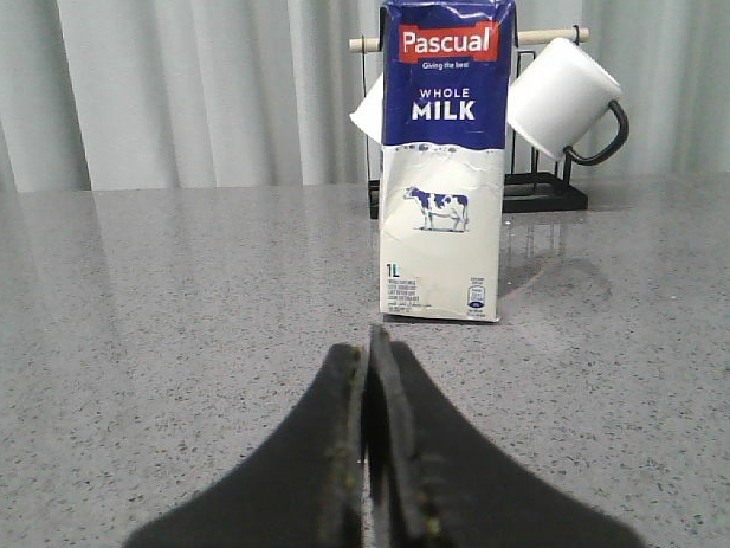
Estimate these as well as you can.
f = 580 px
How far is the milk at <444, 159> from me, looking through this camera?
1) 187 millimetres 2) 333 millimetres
2
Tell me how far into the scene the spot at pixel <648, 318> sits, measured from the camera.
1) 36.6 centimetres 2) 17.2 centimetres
1
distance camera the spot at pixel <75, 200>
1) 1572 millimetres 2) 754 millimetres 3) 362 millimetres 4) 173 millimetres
2
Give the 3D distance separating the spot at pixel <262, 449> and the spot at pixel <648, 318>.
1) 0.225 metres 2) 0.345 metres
2
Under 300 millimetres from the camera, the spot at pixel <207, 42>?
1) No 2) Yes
1
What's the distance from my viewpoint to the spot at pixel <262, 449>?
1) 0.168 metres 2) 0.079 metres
2
